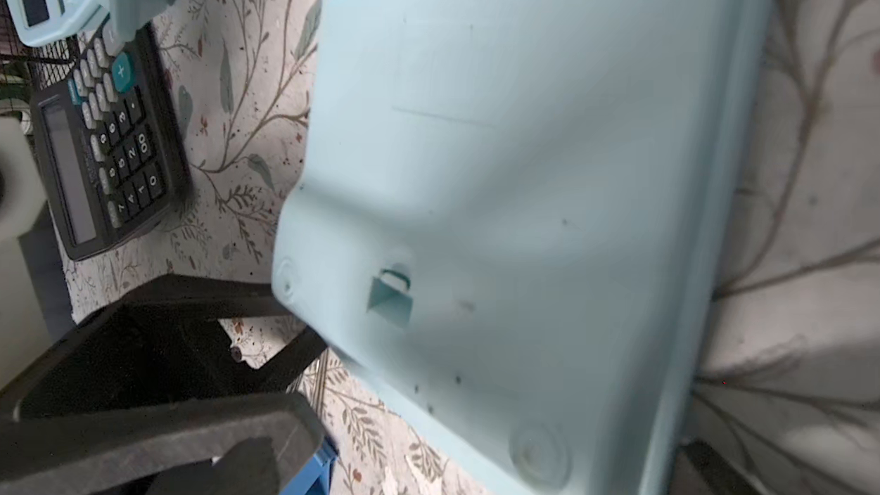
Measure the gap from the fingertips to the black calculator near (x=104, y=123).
33.2 cm.

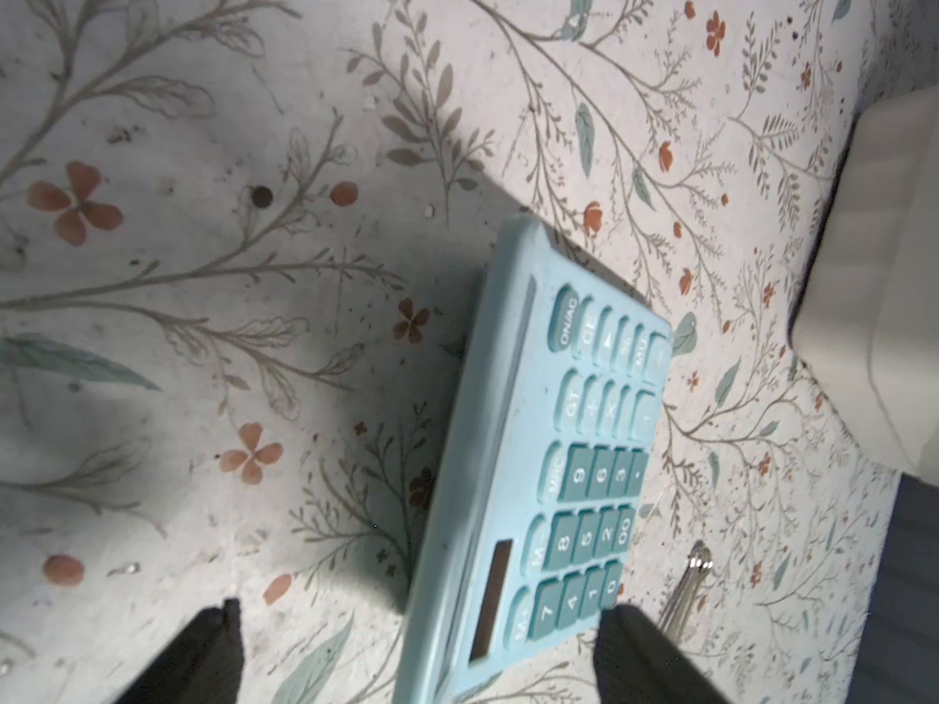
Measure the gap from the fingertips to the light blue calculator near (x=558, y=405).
7.8 cm.

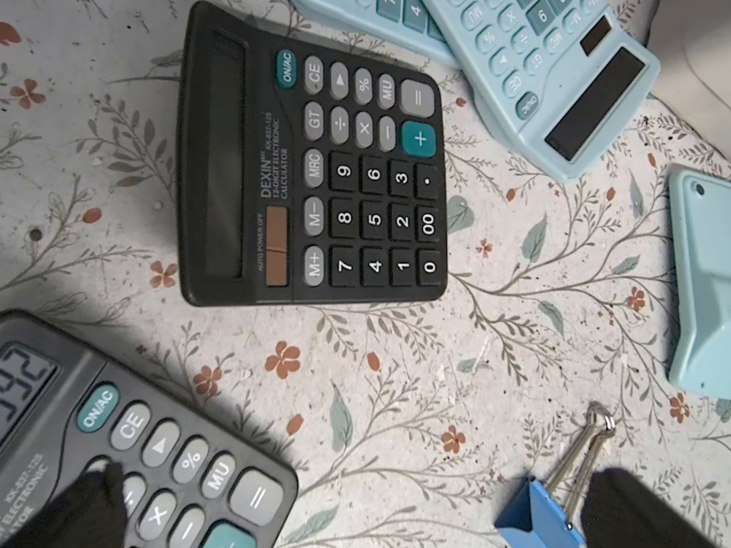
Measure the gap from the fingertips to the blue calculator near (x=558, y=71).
26.6 cm.

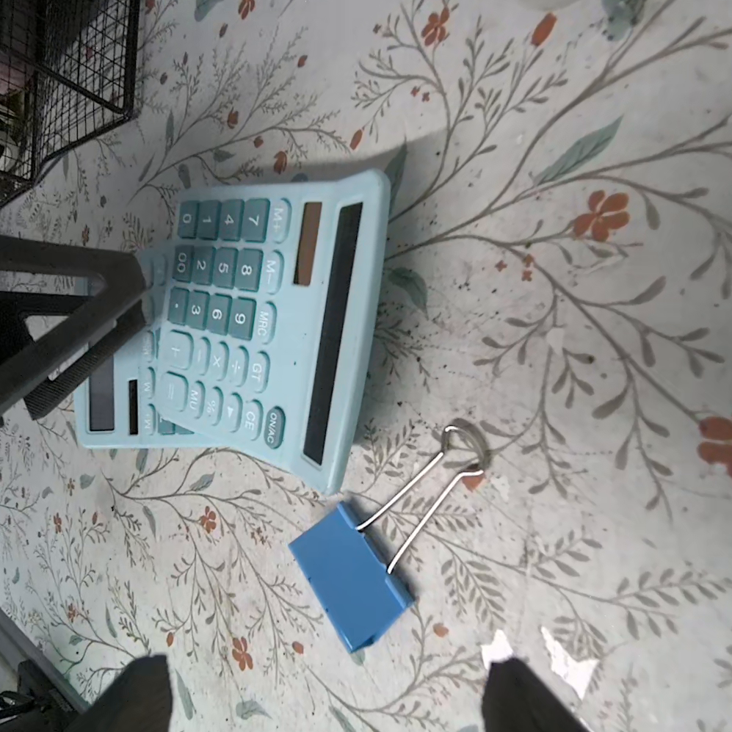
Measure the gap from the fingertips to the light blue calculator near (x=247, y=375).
15.3 cm.

